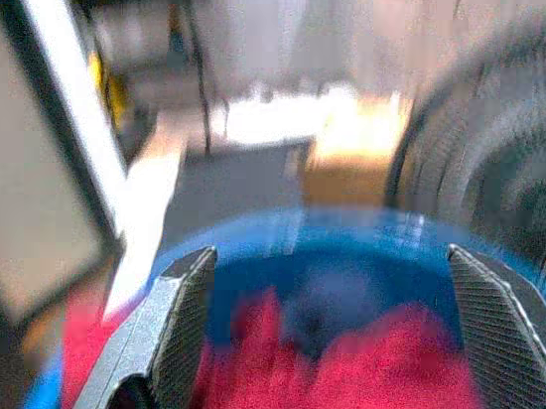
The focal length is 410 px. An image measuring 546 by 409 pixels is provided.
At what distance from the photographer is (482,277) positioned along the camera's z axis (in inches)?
3.66

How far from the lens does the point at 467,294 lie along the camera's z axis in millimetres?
100

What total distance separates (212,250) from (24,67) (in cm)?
97.8

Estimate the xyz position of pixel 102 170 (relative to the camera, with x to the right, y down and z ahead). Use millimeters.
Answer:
(-469, -94, 1127)

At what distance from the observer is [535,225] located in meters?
0.38

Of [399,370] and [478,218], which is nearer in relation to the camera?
[399,370]

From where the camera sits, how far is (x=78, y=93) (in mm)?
1049

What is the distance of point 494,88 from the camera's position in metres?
0.37

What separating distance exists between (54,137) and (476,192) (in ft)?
2.97

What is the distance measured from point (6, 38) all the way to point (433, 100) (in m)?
0.88

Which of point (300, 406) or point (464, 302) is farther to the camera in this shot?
point (300, 406)

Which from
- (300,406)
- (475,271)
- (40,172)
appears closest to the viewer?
(475,271)

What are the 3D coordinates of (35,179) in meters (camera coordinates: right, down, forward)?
(-0.529, -0.056, 0.911)

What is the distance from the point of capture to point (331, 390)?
25.5cm

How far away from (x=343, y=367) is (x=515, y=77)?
29.9 centimetres

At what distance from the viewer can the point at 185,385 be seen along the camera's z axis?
8.8cm

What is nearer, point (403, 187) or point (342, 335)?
point (342, 335)

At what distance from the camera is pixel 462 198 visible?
1.323ft

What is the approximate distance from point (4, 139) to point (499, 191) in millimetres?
910

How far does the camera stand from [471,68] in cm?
37.6

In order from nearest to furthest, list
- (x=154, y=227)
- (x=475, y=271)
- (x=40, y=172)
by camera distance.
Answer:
(x=475, y=271) < (x=40, y=172) < (x=154, y=227)

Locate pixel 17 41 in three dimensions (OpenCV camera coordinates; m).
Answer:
(-0.537, -0.344, 0.865)

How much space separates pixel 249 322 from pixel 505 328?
233 mm
